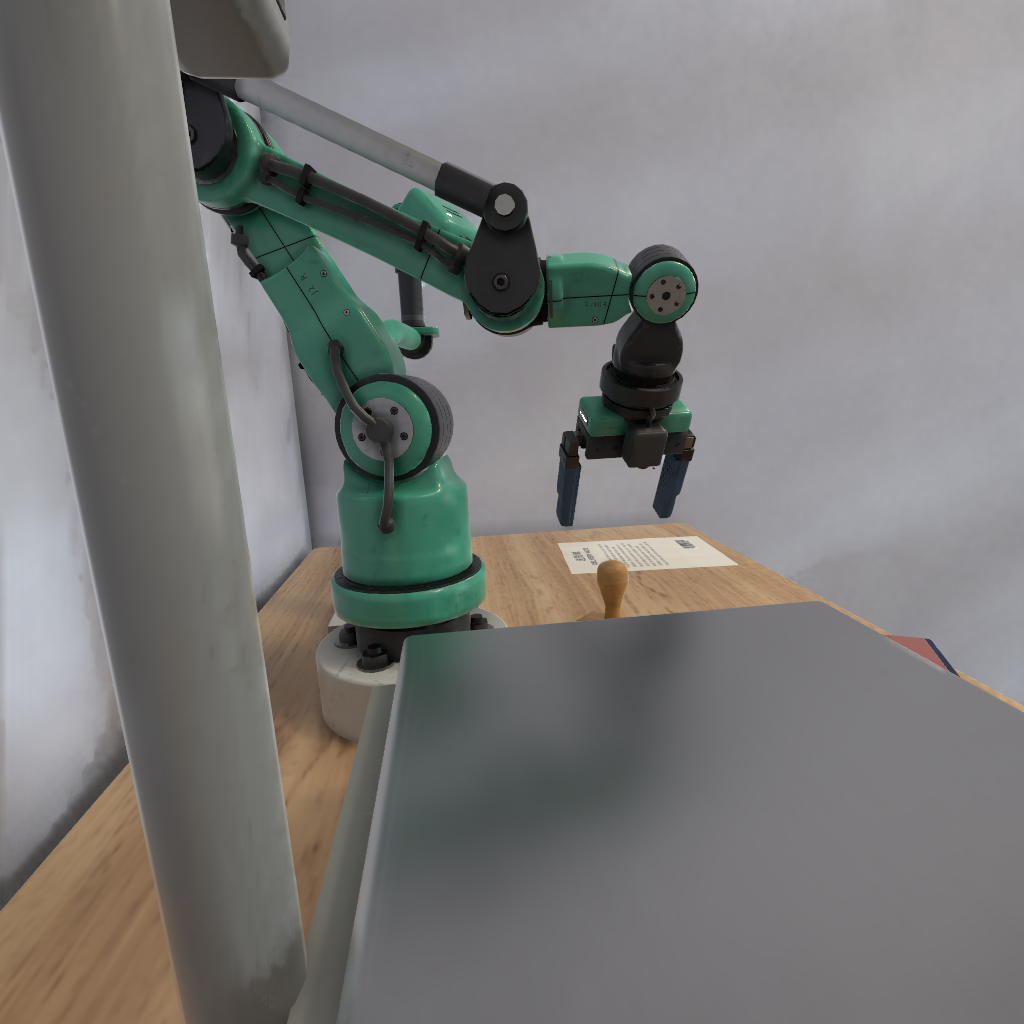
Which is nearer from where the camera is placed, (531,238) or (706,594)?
(531,238)

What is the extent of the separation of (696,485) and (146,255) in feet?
3.180

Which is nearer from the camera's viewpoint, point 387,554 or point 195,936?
point 195,936

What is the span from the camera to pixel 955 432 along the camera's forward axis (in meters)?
1.022

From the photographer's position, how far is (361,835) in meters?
0.185

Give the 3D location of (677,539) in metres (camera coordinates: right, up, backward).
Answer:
(0.244, -0.041, -0.841)

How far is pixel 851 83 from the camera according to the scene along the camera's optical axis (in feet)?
2.899

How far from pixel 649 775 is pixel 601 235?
2.890ft

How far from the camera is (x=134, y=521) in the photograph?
10.1 cm

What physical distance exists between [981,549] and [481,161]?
1.128 m

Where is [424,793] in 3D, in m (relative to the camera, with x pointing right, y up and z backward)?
(-0.027, -0.086, -0.174)

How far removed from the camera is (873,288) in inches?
37.50

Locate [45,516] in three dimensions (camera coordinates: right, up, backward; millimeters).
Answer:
(-271, -3, -330)

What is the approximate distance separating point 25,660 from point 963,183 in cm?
133.5

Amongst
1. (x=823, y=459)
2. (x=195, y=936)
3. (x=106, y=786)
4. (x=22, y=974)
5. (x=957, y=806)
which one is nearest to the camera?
(x=195, y=936)

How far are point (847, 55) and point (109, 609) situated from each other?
1207 millimetres

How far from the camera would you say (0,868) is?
283 millimetres

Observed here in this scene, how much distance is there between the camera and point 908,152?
0.914 metres

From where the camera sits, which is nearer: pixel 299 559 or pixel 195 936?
pixel 195 936

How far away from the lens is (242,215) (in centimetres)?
38.3

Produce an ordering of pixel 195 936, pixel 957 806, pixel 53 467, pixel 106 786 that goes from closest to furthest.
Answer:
pixel 195 936, pixel 957 806, pixel 53 467, pixel 106 786

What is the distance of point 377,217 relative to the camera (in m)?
0.354

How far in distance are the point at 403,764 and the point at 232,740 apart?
0.276ft
